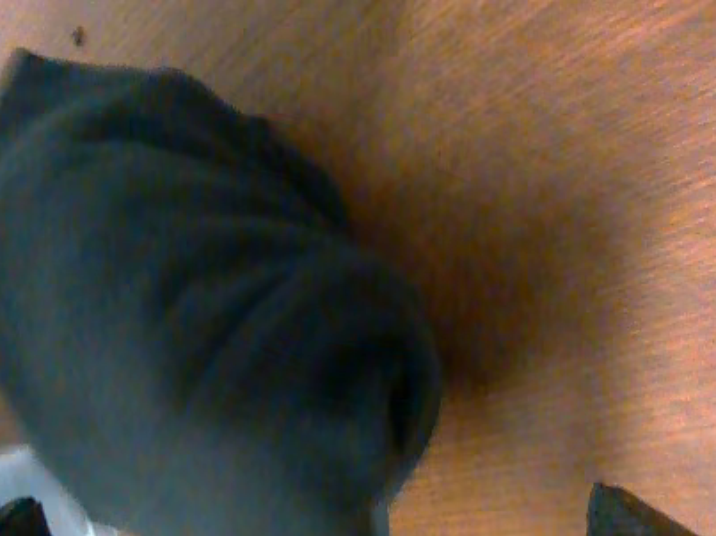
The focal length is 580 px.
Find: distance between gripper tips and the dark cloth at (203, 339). 3.4 cm
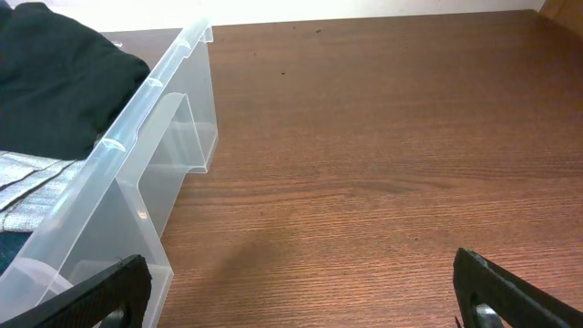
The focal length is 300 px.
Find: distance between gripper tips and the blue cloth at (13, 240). 17.4 cm
